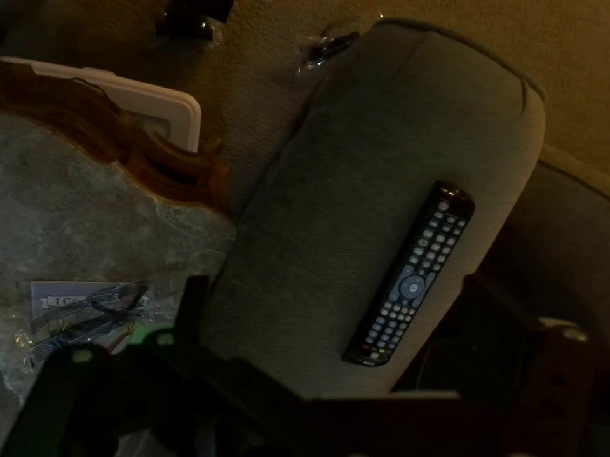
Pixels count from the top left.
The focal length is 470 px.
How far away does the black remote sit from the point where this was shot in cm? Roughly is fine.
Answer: 44 cm.
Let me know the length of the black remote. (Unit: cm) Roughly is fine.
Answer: Best guess, 21 cm.
